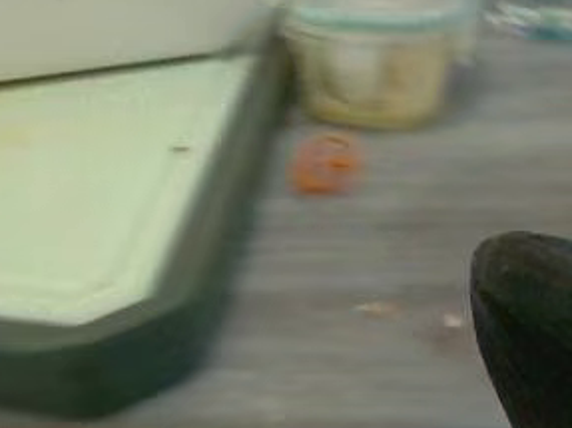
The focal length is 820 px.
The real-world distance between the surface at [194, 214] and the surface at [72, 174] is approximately 4.5 cm.
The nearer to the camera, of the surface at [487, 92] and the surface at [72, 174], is the surface at [72, 174].
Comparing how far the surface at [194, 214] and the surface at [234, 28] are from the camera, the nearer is the surface at [194, 214].
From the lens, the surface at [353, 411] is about 18.4 cm away.
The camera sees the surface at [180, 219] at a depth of 21.2 cm.
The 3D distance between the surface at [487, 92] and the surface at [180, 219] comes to 16.4 cm.
